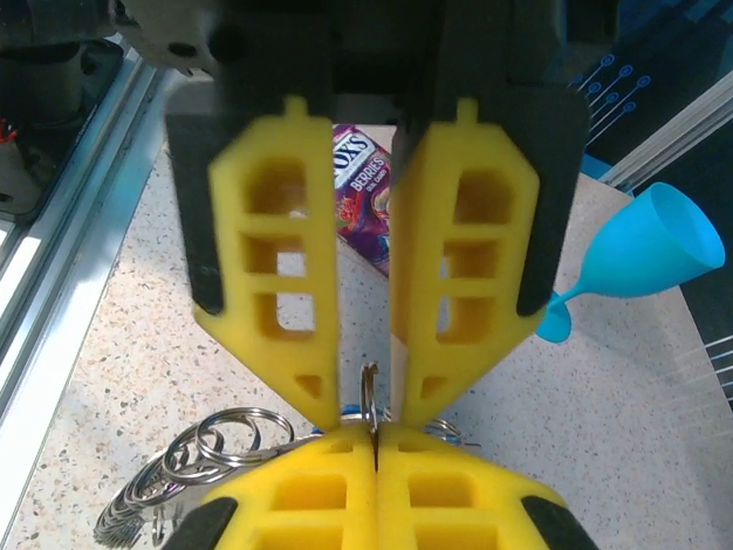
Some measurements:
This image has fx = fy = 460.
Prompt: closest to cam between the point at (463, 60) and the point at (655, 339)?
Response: the point at (463, 60)

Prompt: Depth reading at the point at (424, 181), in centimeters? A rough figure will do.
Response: about 8cm

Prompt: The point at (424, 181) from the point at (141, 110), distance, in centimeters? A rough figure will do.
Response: about 40cm

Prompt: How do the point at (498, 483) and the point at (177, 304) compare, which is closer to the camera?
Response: the point at (498, 483)

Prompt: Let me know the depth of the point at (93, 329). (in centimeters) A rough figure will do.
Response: about 29cm

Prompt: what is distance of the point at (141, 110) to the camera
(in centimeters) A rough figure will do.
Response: about 40cm

